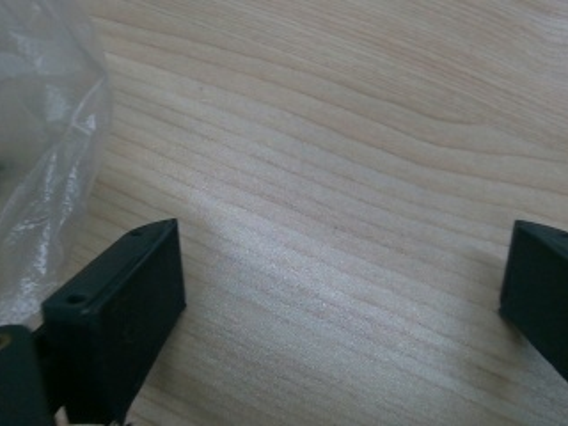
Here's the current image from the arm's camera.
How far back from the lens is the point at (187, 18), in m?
roughly 0.146 m
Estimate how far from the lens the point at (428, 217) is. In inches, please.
roughly 4.3 in
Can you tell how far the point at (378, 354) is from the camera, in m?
roughly 0.098 m
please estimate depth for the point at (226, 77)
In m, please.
roughly 0.134 m
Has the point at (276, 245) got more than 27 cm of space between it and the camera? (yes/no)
no
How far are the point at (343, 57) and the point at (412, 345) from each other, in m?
roughly 0.097 m
